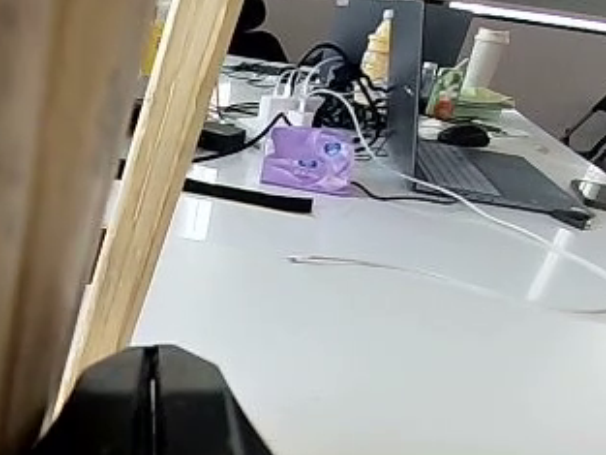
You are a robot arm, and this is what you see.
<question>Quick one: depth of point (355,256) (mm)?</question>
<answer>About 642 millimetres.</answer>
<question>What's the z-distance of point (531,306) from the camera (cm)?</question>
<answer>About 60.7 centimetres.</answer>
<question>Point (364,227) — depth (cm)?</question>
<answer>About 73.4 centimetres.</answer>
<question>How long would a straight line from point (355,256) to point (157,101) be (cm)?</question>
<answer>About 45.8 centimetres.</answer>
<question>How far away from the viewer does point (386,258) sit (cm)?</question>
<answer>About 65.2 centimetres.</answer>
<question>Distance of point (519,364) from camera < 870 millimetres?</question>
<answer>Yes.</answer>
